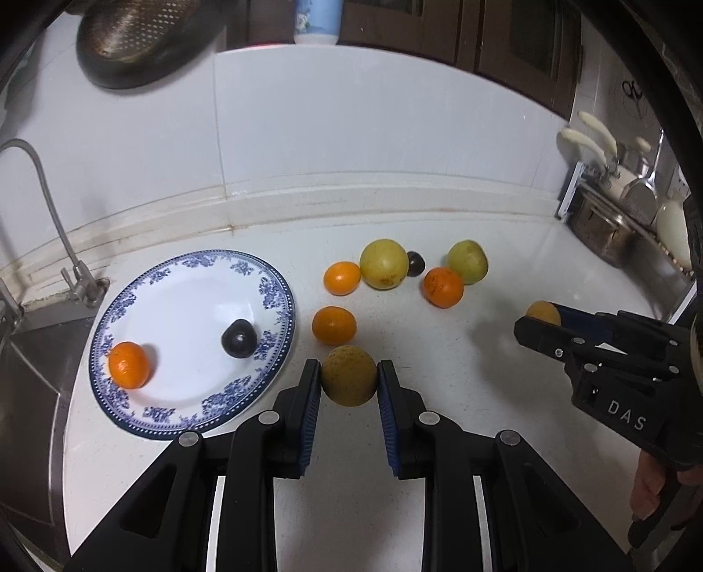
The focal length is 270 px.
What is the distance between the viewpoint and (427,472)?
6.5cm

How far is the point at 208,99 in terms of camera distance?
225mm

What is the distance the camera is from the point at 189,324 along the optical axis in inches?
8.72

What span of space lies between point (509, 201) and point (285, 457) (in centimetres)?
56.3

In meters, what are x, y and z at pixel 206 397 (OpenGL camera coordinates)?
(-0.105, -0.073, -0.171)

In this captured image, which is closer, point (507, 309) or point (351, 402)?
point (351, 402)

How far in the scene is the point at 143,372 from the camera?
16.5cm

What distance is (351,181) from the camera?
0.36 meters

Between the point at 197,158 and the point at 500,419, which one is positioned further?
the point at 197,158

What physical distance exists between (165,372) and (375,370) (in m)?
0.18

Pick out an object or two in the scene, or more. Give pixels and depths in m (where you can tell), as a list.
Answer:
- blue-patterned plate (184, 281): 0.258 m
- metal rack (615, 219)

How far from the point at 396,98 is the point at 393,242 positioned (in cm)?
21.7

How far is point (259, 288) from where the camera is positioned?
0.25 m

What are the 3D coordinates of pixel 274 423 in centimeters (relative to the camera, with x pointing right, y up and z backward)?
(-2.3, -3.9, -7.6)

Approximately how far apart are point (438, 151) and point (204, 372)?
0.42 metres

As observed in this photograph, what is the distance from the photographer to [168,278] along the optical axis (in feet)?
0.84

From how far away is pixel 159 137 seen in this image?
0.762ft

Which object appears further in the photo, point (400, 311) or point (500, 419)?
point (400, 311)
